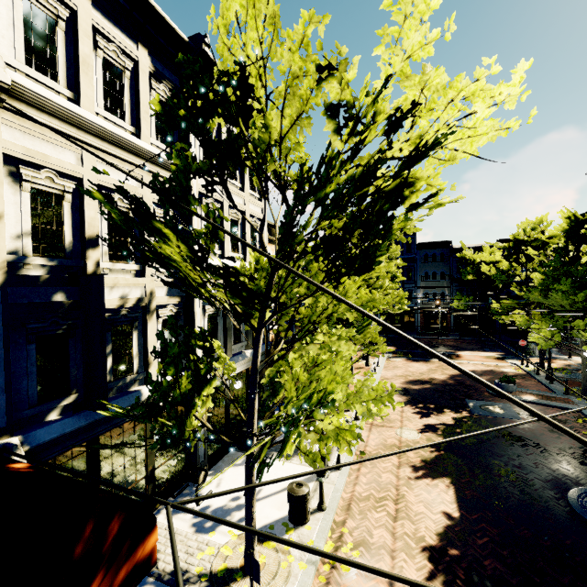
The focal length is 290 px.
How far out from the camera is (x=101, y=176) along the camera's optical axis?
7.05 m

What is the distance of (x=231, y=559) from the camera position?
6898mm

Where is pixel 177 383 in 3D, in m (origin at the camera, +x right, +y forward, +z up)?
(-2.09, 5.28, -1.63)

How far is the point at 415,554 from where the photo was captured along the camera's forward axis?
711 cm

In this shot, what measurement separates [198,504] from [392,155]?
10436 millimetres

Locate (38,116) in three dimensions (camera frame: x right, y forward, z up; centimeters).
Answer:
(-506, 582, 352)

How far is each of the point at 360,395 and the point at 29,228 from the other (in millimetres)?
7644

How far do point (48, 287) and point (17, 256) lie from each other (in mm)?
758

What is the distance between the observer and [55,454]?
6.01m

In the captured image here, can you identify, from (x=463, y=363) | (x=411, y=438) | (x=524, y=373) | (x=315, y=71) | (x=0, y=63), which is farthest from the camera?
(x=463, y=363)

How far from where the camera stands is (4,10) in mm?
5551

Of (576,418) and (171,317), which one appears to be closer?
(171,317)

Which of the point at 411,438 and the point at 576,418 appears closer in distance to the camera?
the point at 411,438

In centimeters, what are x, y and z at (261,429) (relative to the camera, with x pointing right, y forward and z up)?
(-42, 387, -180)

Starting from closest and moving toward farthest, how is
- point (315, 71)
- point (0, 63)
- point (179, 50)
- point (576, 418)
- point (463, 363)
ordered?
point (315, 71) < point (0, 63) < point (179, 50) < point (576, 418) < point (463, 363)

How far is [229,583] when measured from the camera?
250 inches

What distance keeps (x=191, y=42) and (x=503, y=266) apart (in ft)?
84.9

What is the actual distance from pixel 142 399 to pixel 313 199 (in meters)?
6.84

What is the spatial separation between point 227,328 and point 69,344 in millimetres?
5351

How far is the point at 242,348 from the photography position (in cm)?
1265

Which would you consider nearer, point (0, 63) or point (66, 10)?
point (0, 63)

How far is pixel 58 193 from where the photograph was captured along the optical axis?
6.33 metres

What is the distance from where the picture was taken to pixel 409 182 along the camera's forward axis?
6008mm
